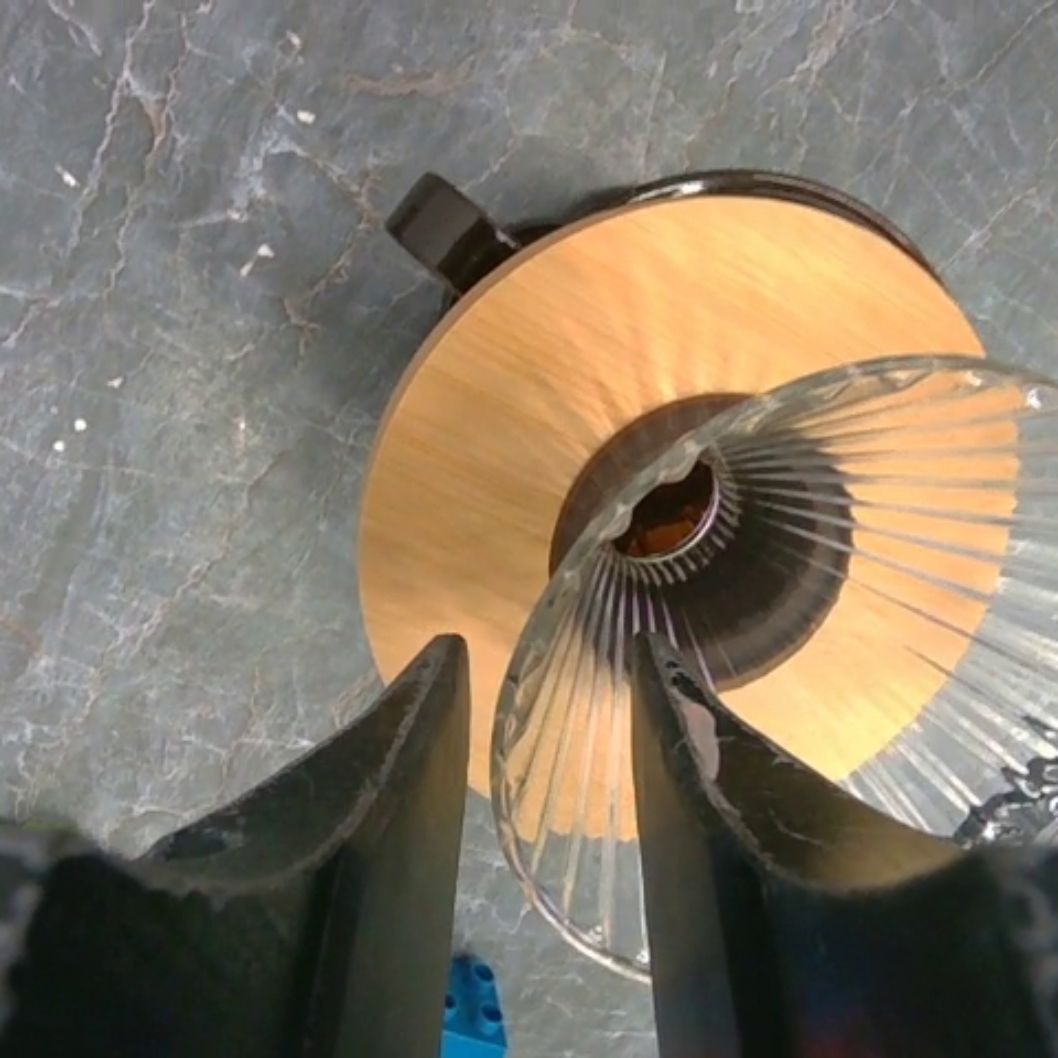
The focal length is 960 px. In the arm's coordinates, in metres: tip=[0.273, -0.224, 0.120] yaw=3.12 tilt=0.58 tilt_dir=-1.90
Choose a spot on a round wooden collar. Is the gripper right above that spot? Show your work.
Round wooden collar: at (704, 296)
Going straight down, the gripper lands at: (531, 614)
Offset right in the picture ≈ 0.027 m
Offset up in the picture ≈ 0.052 m
Picture right, in the arm's axes = (cos(yaw), sin(yaw)) = (cos(3.12), sin(3.12)) = (-1.000, 0.022)
Picture up, in the arm's axes = (-sin(yaw), cos(yaw)) = (-0.022, -1.000)
Move = offset right * picture right + offset up * picture up = 0.027 * (-1.000, 0.022) + 0.052 * (-0.022, -1.000) = (-0.028, -0.051) m
Target = tip + move = (0.273, -0.224) + (-0.028, -0.051) = (0.245, -0.275) m
Length of the move = sqrt((-0.028)^2 + (-0.051)^2) = 0.058 m
Lined up (within 0.02 m)? 0.058 >= 0.02, so no
